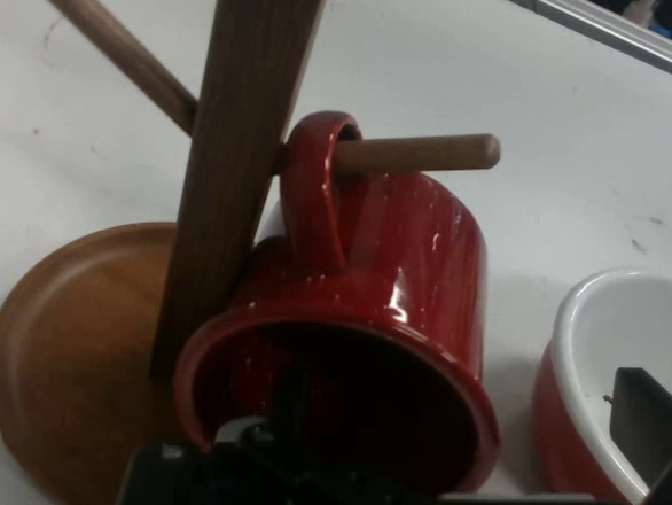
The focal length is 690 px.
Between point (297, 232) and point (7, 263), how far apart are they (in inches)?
7.61

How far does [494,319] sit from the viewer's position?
410 mm

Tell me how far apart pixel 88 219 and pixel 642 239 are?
0.383 m

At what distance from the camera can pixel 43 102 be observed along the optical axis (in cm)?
41.2

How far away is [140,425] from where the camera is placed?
0.288 m

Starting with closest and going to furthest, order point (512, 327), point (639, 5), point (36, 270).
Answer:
point (36, 270) → point (512, 327) → point (639, 5)

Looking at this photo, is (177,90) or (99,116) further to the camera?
(99,116)

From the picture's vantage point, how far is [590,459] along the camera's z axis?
0.280 meters

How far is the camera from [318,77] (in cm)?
52.7

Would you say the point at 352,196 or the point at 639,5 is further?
the point at 639,5

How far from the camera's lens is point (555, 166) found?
0.540m

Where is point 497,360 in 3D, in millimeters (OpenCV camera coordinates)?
(90, 61, 389)

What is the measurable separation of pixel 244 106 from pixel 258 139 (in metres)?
0.011

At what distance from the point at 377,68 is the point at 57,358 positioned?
14.18 inches

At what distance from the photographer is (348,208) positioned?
0.222 metres

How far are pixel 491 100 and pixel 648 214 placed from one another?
153 millimetres

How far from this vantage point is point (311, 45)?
0.602 feet

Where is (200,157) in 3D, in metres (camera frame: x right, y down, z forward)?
(-0.040, -0.028, 0.206)

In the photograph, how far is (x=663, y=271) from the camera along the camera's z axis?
496mm

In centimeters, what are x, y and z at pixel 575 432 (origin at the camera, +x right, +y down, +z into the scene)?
(9.8, 7.4, 28.6)

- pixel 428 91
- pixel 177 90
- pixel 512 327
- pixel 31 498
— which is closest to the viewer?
pixel 177 90

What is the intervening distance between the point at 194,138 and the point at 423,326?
0.086 m

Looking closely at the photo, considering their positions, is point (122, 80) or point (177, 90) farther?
point (122, 80)
